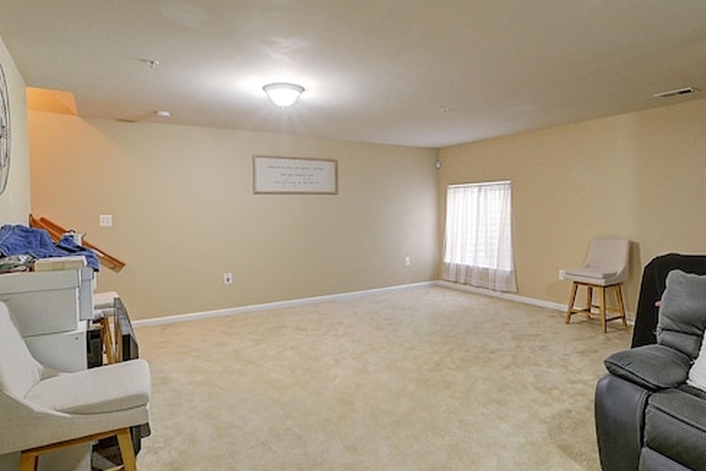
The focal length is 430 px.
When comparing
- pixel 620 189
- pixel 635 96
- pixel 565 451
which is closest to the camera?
pixel 565 451

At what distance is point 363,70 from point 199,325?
3.28 metres

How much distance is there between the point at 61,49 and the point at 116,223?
235 centimetres

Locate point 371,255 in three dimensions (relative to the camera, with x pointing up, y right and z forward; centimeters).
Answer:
(-28, 29, 630)

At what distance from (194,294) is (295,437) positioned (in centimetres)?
302

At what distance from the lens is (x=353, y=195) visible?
608 centimetres

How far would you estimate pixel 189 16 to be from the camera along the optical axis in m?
2.15

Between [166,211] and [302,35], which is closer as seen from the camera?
[302,35]

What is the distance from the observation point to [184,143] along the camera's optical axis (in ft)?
16.1

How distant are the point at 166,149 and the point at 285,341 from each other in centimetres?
252

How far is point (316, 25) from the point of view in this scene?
7.34ft

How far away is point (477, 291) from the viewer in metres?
6.22

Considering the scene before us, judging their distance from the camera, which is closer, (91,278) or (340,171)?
(91,278)

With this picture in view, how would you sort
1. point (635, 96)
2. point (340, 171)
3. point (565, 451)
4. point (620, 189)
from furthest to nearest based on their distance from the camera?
point (340, 171) → point (620, 189) → point (635, 96) → point (565, 451)

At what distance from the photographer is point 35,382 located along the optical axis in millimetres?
1821

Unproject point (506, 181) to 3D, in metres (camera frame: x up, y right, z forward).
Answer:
(0.73, 2.06, 5.67)

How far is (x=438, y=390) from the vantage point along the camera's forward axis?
2.99 meters

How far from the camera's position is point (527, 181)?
5.42 meters

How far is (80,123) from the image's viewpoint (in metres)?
4.41

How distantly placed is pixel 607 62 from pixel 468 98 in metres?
1.13

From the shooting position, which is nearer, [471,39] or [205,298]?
[471,39]

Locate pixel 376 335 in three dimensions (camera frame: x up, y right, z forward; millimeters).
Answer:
(-990, 237, 4289)

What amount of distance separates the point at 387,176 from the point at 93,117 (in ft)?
12.2
